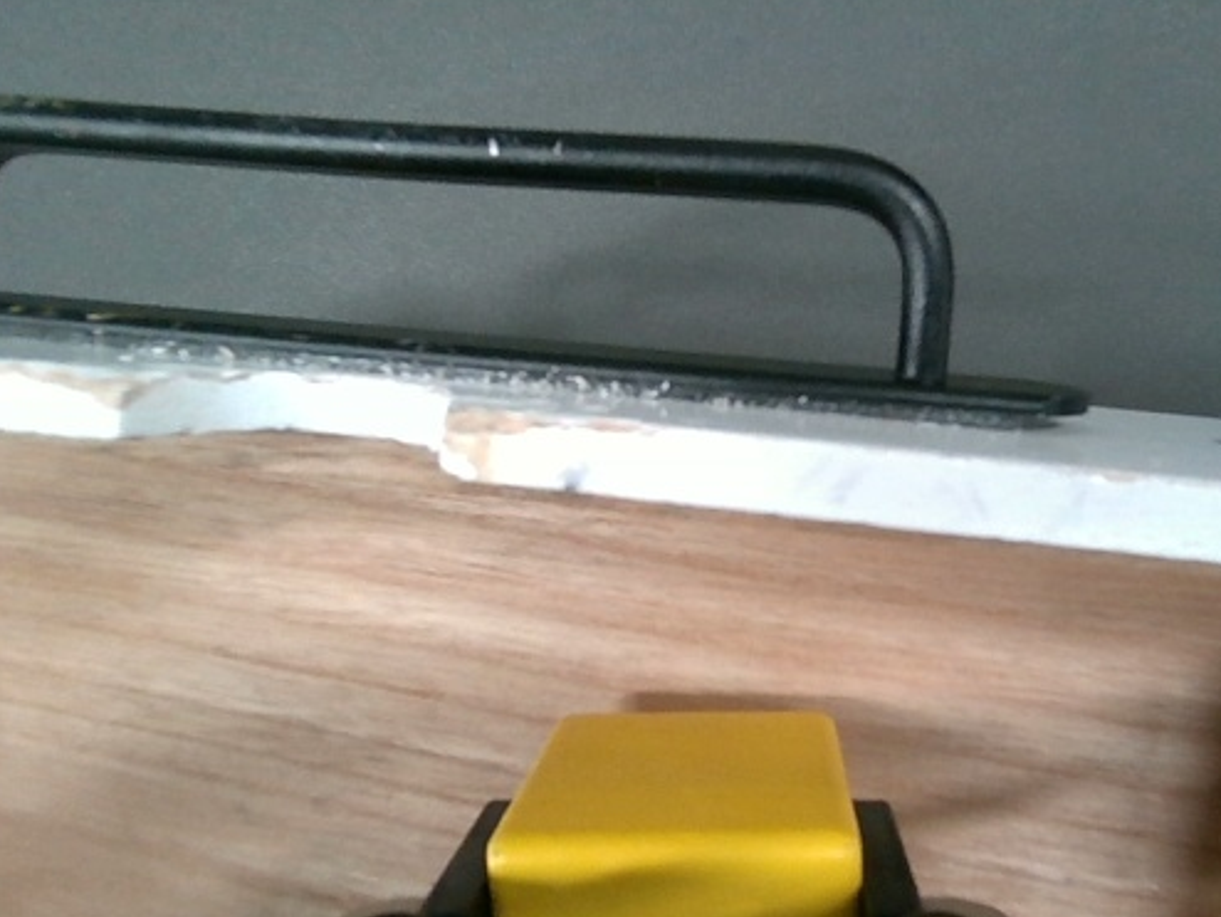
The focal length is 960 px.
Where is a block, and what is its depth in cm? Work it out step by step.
Pixel: (678, 853)
Opposite edges: (495, 913), (856, 913)
Size in pixels = 856 - 495 = 361 px
Real size ≈ 4.9 cm
Depth = focal length * real size / size in pixels = 960 * 4.9 / 361 = 13.0 cm
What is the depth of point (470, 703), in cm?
18.9
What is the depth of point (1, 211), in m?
0.295
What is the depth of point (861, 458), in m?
0.101
